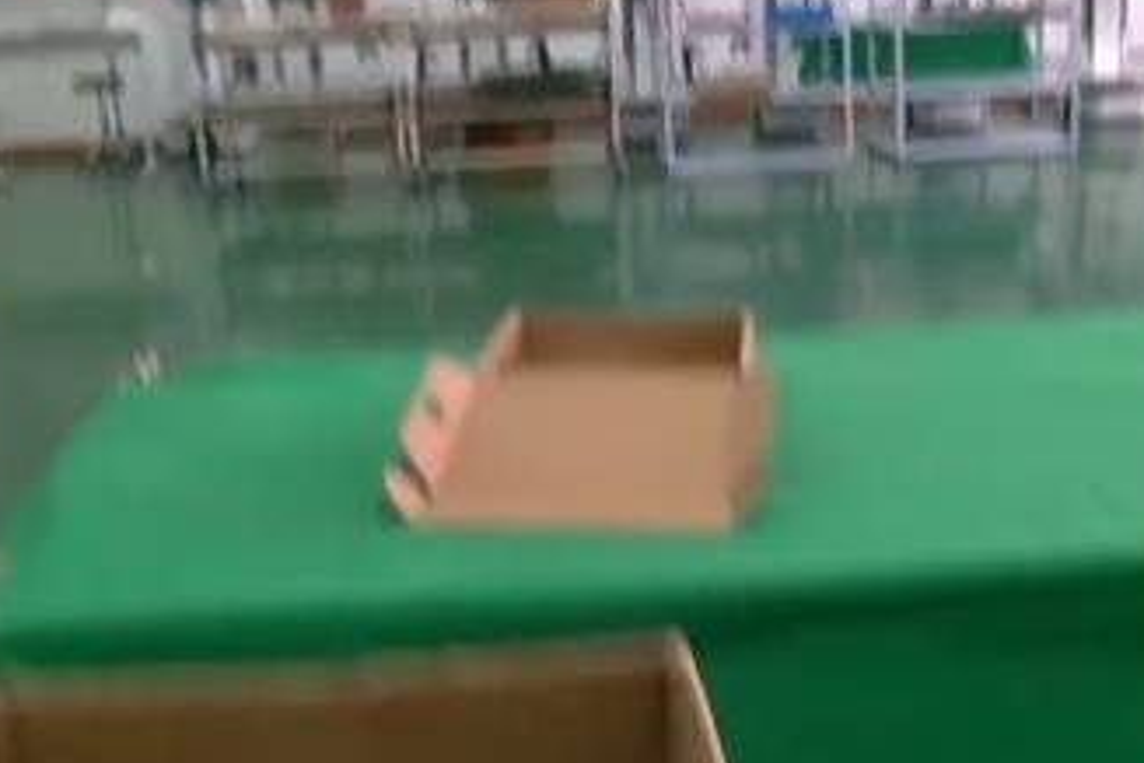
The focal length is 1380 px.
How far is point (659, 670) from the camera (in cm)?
46.0
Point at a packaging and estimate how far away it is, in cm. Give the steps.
Pixel: (589, 425)
Opposite edges: (404, 421), (771, 421)
Apparent size = 771 − 404 = 367 px
True size ≈ 29.4 cm
Distance = focal length × true size ÷ apparent size = 1380 × 29.4 ÷ 367 = 110.6 cm
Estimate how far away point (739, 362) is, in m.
1.215
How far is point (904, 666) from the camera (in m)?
0.911
